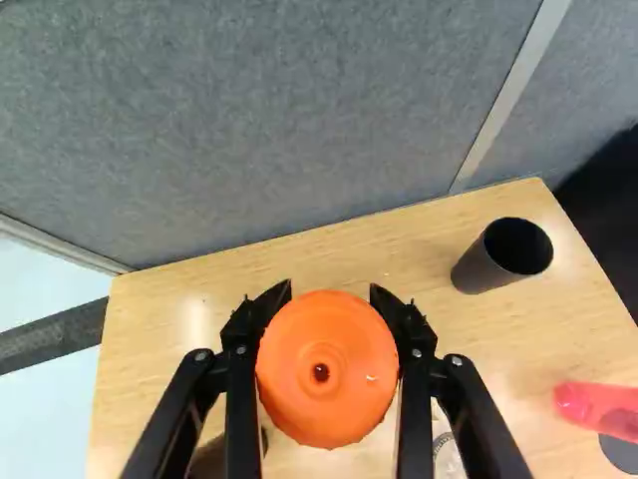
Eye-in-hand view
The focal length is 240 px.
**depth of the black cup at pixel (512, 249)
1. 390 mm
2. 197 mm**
1

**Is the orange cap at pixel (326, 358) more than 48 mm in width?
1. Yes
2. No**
1

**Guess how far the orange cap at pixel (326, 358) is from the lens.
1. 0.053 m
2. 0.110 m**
2

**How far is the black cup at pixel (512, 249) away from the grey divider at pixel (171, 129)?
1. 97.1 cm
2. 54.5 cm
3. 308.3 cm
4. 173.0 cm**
2

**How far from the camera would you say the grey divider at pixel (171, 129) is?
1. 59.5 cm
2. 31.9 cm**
2

